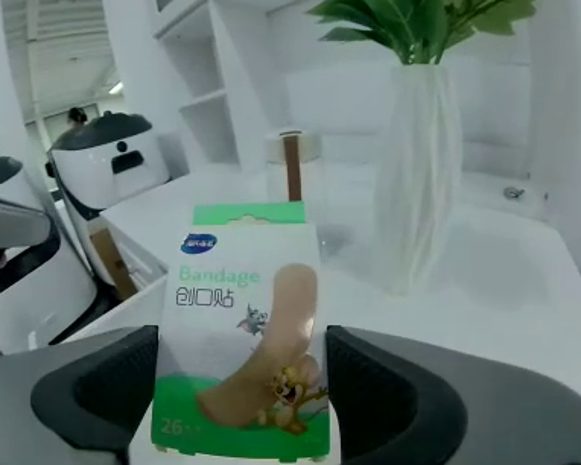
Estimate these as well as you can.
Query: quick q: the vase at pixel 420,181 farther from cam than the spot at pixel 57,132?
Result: No.
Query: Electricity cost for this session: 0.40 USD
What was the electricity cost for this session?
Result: 0.40 USD
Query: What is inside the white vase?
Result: Green leaves
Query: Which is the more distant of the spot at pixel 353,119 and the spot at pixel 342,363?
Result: spot at pixel 353,119
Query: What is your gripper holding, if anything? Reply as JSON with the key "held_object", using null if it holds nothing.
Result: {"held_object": "box of bandages"}
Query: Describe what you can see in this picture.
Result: A gripper with dark pads holds a green and white package in front of a white surface with a leafy plant in a white vase, with white shelves and white robot-like machines in the background.
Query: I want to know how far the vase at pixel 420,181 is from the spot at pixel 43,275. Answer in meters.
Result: 1.236
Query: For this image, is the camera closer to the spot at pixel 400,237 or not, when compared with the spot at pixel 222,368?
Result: No.
